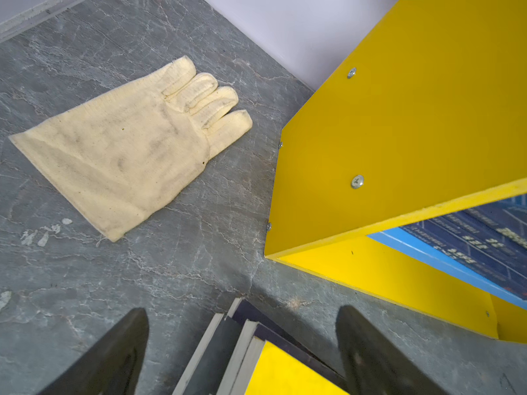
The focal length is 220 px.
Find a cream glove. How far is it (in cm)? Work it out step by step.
Pixel: (129, 153)
Endpoints: (59, 191), (216, 79)
Size in the image = sqrt((216 - 59)**2 + (191 - 79)**2) = 193 px
True size ~ 23.1 cm
Depth = focal length * true size / size in the image = 220 * 23.1 / 193 = 26.3 cm
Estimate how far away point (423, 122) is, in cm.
14.1
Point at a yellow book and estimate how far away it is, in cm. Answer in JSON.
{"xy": [283, 376], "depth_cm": 16.5}
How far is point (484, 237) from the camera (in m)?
0.152
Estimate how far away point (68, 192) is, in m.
0.207
